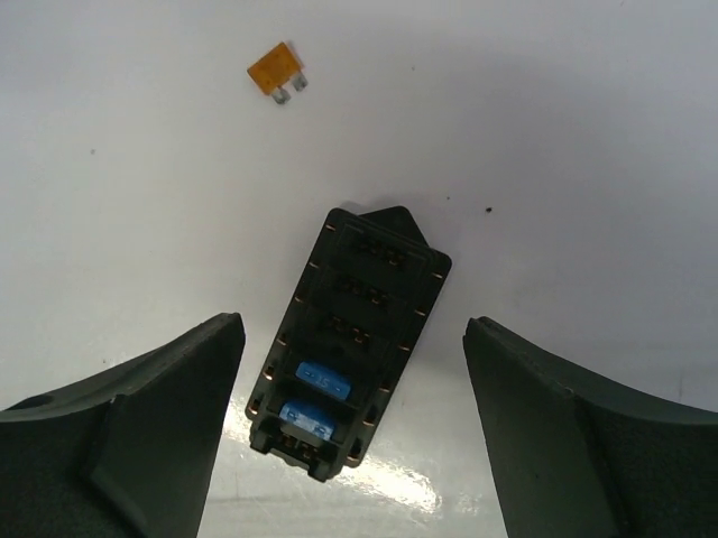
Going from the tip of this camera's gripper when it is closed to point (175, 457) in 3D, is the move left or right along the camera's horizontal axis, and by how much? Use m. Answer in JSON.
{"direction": "left", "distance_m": 0.035}

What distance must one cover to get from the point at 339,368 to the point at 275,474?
6.2 cm

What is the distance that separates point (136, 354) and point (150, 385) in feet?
0.40

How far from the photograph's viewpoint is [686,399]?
171 mm

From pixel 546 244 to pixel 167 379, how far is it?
143mm

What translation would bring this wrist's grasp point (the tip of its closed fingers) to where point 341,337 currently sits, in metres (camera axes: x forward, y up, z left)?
(0.019, -0.007, 0.002)

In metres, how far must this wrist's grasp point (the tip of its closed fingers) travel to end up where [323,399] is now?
0.04

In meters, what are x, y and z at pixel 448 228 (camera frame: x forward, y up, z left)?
(0.176, 0.017, -0.034)

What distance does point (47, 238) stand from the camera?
0.19 meters

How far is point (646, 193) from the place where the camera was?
0.552 ft

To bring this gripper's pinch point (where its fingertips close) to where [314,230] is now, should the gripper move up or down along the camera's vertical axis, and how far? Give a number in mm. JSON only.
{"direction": "up", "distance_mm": 35}

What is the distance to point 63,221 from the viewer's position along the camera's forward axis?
0.626ft

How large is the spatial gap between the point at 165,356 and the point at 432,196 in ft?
0.38

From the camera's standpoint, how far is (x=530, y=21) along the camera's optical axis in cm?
16.8

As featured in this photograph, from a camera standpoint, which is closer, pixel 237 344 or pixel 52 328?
pixel 237 344

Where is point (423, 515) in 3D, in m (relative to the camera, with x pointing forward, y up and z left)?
(0.184, -0.102, -0.026)

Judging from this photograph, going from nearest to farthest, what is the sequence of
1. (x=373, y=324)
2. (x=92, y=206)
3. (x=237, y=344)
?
(x=237, y=344)
(x=373, y=324)
(x=92, y=206)

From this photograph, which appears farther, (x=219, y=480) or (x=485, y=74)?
(x=219, y=480)

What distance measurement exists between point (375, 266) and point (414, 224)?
0.97 inches

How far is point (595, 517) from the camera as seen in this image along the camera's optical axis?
71 millimetres

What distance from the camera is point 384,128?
0.577 feet

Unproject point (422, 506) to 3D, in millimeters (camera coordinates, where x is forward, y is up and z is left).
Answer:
(184, -98, -25)

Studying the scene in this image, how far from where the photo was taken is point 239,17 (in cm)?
17.8

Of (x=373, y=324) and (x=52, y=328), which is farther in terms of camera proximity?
(x=52, y=328)

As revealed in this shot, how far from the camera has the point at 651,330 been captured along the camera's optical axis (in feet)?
0.56

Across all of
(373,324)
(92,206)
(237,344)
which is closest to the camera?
(237,344)

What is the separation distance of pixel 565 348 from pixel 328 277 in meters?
0.10
